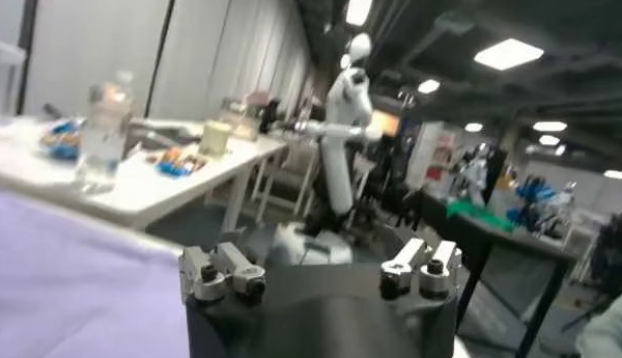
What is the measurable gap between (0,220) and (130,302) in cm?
19.6

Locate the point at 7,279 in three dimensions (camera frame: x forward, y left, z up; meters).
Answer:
(0.312, 0.269, -0.089)

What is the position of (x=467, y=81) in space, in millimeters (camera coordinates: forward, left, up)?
(5261, -2434, 1517)

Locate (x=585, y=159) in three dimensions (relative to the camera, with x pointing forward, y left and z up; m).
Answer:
(4.934, -4.088, 0.294)

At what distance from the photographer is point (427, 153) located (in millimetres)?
3410

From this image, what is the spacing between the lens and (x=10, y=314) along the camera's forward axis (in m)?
0.280

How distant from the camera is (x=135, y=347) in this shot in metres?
0.280

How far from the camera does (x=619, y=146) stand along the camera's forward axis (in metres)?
4.776

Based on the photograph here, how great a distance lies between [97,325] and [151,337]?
1.77 inches

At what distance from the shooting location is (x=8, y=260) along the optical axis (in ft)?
1.092

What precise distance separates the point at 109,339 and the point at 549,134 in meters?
6.053

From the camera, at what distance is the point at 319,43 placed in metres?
5.417

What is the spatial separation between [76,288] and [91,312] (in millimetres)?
37

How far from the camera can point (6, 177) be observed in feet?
1.606

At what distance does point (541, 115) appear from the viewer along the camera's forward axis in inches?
194.77

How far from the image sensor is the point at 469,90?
5274 mm
